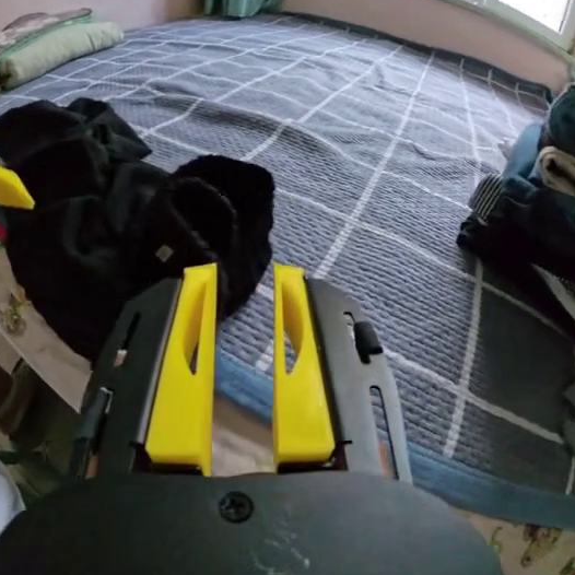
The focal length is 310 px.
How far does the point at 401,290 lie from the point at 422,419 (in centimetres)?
13.6

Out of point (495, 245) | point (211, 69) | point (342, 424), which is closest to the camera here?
point (342, 424)

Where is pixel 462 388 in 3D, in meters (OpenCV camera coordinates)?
(0.171, 0.098, 0.265)

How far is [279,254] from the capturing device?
0.325 m

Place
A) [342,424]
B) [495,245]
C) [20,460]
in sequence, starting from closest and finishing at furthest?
[342,424]
[495,245]
[20,460]

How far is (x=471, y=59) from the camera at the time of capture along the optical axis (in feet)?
4.143

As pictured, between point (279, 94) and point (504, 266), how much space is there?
0.564 metres

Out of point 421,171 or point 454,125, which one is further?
point 454,125

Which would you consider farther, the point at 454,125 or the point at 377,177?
the point at 454,125

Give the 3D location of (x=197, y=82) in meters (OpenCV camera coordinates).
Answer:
(-0.201, -0.472, 0.591)

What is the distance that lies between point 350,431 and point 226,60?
0.970m

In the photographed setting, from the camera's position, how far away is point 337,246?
35.2 cm

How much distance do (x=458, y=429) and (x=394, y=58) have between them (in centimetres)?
141.5

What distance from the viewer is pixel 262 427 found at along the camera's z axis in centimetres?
22.7

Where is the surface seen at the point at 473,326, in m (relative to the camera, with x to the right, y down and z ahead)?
(0.208, 0.044, 0.309)

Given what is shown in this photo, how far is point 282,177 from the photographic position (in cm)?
41.7

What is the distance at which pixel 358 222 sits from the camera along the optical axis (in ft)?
1.251

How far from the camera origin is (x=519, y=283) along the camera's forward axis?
13.50 inches

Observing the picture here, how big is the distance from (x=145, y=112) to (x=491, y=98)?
4.403 ft

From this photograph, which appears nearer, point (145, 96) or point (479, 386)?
point (479, 386)

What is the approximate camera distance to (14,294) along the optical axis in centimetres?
24.4

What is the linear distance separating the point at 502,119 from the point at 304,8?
1.390m

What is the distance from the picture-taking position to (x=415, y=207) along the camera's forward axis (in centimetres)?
41.9
